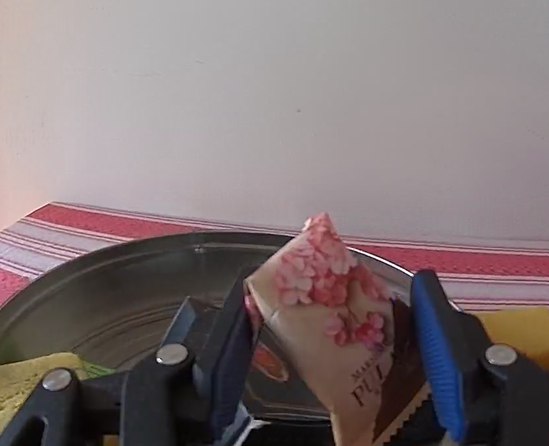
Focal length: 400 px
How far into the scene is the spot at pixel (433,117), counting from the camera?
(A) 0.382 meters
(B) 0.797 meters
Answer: (A)
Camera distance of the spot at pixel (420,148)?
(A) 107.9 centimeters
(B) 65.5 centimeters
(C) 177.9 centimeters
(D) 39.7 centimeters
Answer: (D)
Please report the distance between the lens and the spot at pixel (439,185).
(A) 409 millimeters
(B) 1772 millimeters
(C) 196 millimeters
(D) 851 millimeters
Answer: (A)
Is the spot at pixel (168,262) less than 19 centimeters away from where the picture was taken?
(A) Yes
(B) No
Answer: (B)
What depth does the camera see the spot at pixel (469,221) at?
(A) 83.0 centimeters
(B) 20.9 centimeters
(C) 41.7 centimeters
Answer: (C)
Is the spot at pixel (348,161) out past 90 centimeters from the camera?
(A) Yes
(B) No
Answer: (B)
